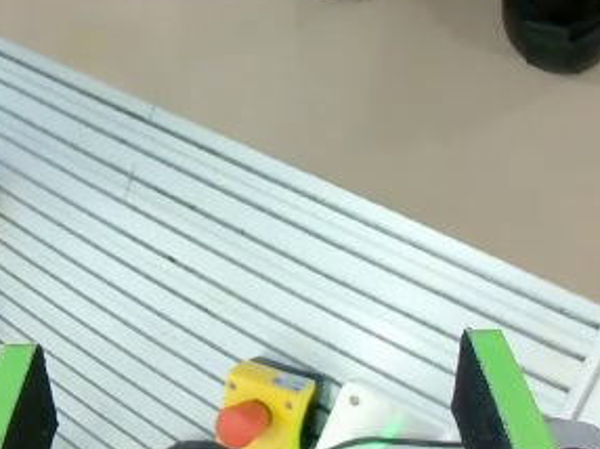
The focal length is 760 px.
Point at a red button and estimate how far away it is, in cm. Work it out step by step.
Pixel: (244, 420)
Endpoints: (216, 433), (270, 415)
Span in pixels = sqrt((270 - 216)**2 + (433 - 415)**2) = 57 px
Physical span ~ 4.9 cm
Depth = focal length * physical span / span in pixels = 760 * 4.9 / 57 = 65.3 cm
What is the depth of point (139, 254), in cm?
78.4
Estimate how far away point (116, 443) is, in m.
0.808
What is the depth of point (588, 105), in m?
0.447
